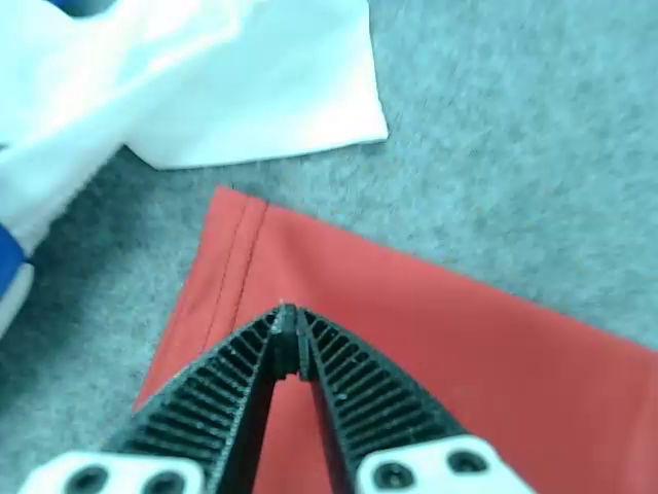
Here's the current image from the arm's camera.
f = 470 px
Which sits closer to the camera, the spot at pixel (299, 21) or the spot at pixel (229, 222), in this frame? Tell me briefly.
Answer: The spot at pixel (229, 222) is in front.
depth check: the spot at pixel (642, 15) vs the spot at pixel (601, 393), which is farther
Tell me briefly.
Answer: the spot at pixel (642, 15)
quick q: the spot at pixel (601, 332) farther from cam than the spot at pixel (107, 469)? Return a boolean.
Answer: true
